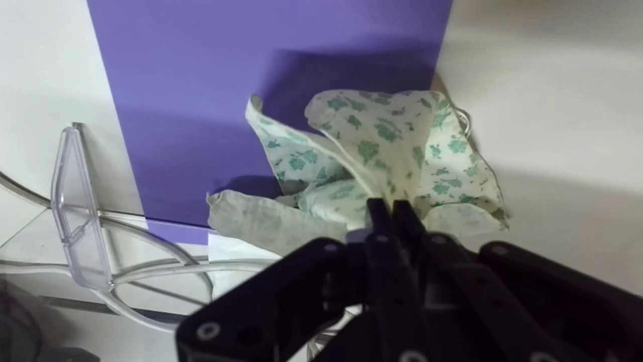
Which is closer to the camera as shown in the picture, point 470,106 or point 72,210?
point 470,106

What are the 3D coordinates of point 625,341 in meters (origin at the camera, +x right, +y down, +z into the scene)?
(0.072, 0.038, 0.088)

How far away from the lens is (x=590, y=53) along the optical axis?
0.909 ft

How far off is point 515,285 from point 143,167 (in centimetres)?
34.0

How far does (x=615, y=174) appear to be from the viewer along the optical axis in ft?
1.109

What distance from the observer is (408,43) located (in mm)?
280

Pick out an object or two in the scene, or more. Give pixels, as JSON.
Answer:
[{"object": "cloth", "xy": [373, 136]}]

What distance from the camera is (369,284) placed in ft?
0.320

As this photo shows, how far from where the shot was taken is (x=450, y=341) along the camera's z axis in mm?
85

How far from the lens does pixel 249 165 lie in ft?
1.149

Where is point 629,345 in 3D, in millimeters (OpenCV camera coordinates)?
(72, 39, 87)

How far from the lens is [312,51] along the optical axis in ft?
0.938

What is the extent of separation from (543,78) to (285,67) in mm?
204

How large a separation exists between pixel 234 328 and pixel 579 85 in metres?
0.324

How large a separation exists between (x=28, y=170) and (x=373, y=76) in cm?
34.9

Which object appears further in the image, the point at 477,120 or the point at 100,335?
the point at 100,335

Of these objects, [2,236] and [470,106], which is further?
[2,236]

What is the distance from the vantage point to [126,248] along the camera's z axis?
0.422 metres
